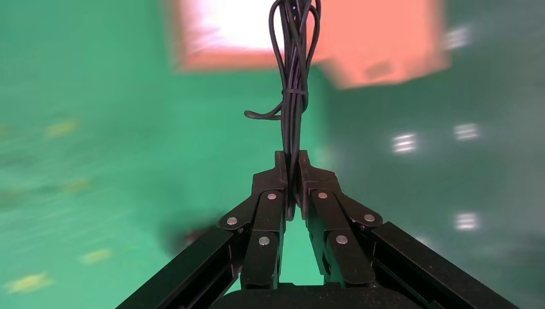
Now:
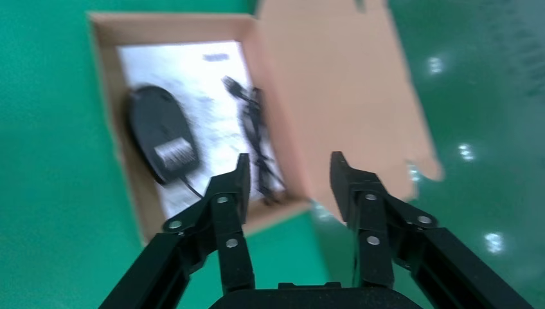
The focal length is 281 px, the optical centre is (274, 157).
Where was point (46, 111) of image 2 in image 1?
out of view
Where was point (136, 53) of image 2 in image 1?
out of view
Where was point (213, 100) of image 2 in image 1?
out of view
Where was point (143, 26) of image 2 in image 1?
out of view
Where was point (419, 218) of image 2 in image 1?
on the gripper
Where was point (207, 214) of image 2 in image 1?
on the gripper
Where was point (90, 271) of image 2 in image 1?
[112, 90]
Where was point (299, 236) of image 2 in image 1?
hidden
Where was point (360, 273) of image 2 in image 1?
on the gripper
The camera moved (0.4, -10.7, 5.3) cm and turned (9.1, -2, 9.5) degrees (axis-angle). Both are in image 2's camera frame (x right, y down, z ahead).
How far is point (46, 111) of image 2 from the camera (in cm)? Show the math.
Match in image 1: out of view, so can't triangulate
Estimated depth ~ 28.3 cm
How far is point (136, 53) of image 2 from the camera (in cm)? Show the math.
Match in image 1: out of view, so can't triangulate
Estimated depth ~ 34.0 cm
